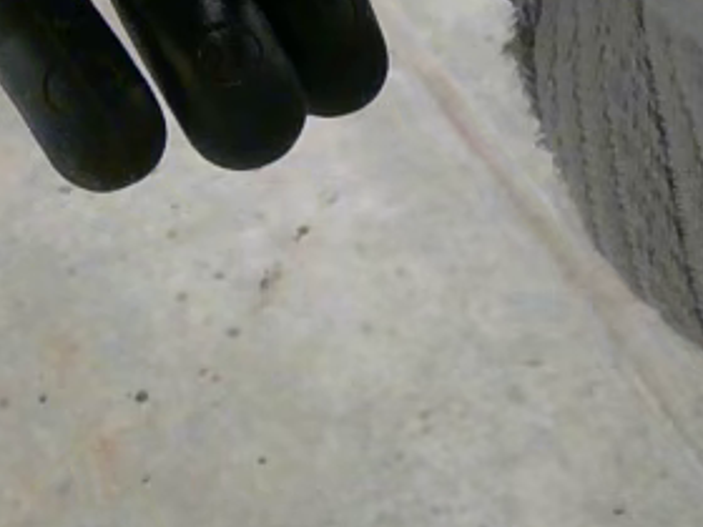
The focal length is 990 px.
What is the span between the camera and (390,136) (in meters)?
0.705

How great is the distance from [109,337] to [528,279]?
0.282 meters

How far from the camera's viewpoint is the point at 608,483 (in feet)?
1.862

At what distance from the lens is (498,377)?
60.9 cm

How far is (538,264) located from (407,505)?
0.173 m

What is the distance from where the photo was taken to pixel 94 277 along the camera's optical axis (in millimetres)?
698

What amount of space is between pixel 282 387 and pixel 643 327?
8.93 inches

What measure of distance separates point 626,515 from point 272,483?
0.675 ft

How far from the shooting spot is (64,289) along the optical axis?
697 millimetres

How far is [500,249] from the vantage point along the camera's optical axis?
64.8 centimetres

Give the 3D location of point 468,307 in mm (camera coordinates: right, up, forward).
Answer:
(74, -27, 634)

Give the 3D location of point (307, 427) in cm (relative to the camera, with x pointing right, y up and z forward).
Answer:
(-2.7, -10.0, 61.8)

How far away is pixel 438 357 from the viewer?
2.043 feet

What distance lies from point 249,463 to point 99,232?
0.696ft

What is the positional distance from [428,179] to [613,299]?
15.2 centimetres

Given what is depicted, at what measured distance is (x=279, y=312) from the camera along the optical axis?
25.91 inches

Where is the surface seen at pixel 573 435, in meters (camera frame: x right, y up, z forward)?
(0.129, -0.099, 0.584)

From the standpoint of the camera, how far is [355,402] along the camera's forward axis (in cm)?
61.9
